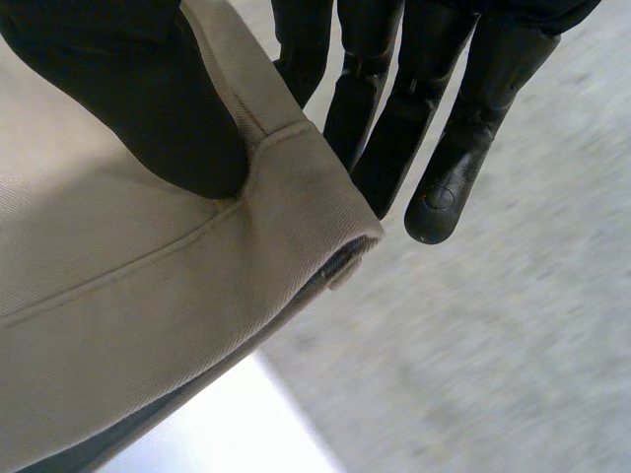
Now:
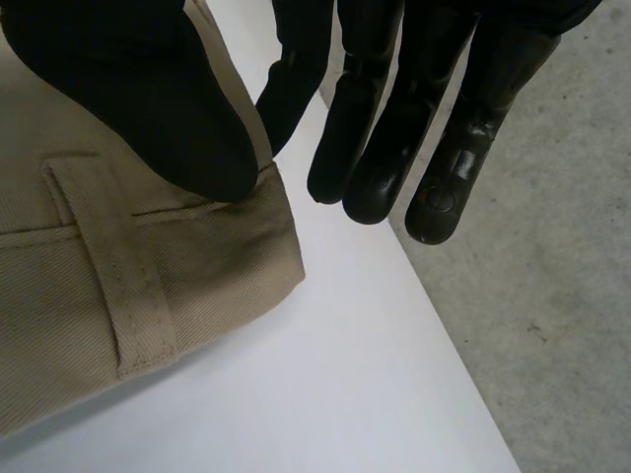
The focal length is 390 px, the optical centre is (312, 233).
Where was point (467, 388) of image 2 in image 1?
out of view
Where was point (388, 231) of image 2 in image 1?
[261, 374]
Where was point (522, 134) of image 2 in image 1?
[363, 261]
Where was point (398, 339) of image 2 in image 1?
out of view
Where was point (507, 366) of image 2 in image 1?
out of view
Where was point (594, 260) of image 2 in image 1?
[453, 369]
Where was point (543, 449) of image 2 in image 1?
out of view
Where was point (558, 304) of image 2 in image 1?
[435, 419]
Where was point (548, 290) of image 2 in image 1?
[423, 406]
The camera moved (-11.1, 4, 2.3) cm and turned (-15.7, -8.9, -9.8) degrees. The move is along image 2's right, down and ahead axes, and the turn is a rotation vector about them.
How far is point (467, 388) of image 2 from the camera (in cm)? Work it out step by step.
Same point in image 1: out of view, so can't triangulate
Depth by eye ≈ 51.4 cm
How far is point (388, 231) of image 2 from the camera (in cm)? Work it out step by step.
Same point in image 1: (261, 374)
Lens distortion: small
Corrected for the turn = (261, 374) rotated by (15.7, 8.9, 9.8) degrees = (310, 256)
Disparity in x = 310 − 388 = -78 px
Pixels from centre = 310 − 312 = -2 px
Depth = (focal length × move right − pixels from centre × move ahead) ÷ disparity = (390 × (-11.1) − (-2) × 2.3) ÷ (-78) = (-4329 − (-4.6)) ÷ (-78) = -4324.4 ÷ (-78) = 55.4 cm
